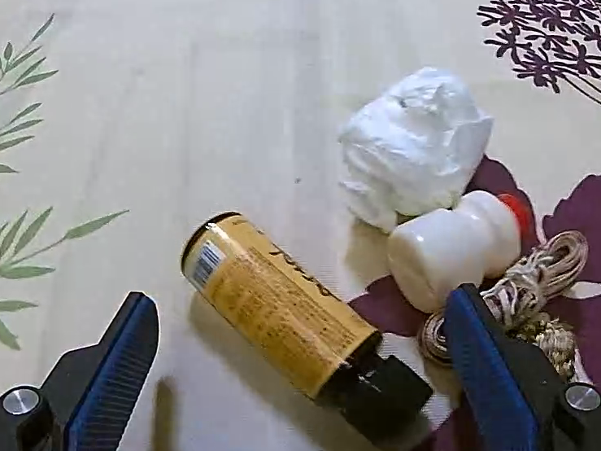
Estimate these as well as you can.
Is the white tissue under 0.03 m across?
No.
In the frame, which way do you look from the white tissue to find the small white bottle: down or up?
Down.
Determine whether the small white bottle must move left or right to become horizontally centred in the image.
Left.
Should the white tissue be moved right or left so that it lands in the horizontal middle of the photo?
Left.
